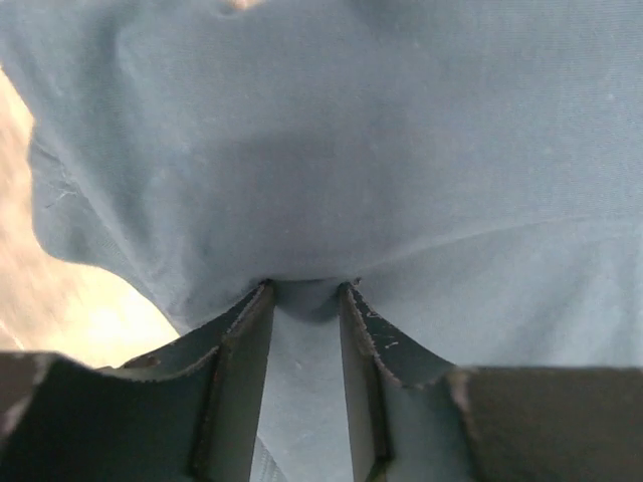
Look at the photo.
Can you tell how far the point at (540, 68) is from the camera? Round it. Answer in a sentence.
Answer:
From where the picture was taken, the point at (540, 68) is about 12 centimetres away.
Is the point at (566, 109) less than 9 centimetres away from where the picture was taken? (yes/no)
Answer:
no
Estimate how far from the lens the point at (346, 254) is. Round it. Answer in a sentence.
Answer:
From the look of it, the point at (346, 254) is 14 centimetres from the camera.
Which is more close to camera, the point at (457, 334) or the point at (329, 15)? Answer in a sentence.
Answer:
Comparing the point at (457, 334) with the point at (329, 15), the nearer to the camera is the point at (329, 15).
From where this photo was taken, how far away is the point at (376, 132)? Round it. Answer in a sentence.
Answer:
Relative to the camera, the point at (376, 132) sits at a depth of 13 centimetres.
